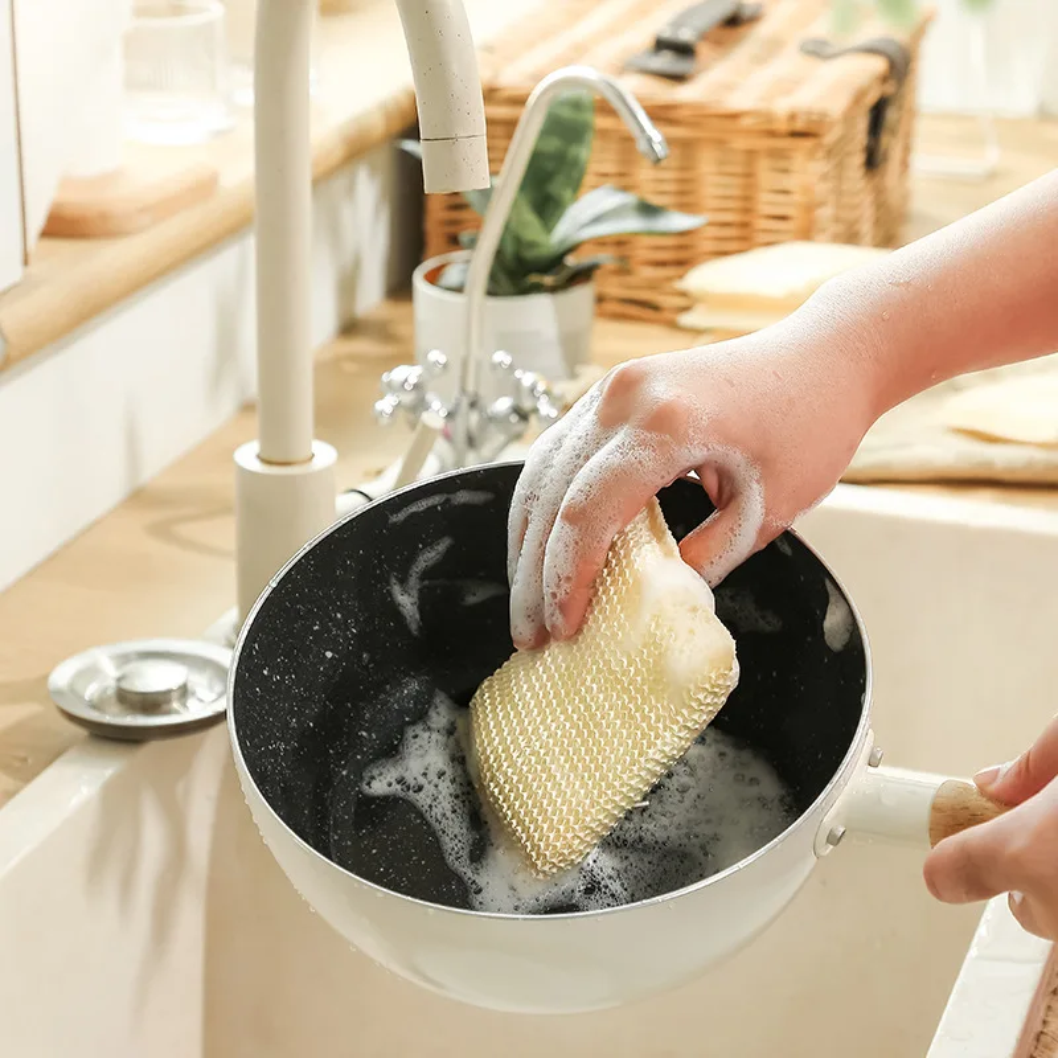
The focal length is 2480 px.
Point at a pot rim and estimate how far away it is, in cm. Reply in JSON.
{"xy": [501, 915], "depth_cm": 74.0}
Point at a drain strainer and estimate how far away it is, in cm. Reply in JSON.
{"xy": [143, 687], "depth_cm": 96.8}
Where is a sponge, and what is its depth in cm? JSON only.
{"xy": [603, 701], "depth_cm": 83.5}
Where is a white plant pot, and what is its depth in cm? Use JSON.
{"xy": [504, 324], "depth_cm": 125.9}
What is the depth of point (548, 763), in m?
0.849
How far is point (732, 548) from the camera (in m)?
0.842
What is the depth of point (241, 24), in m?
1.527
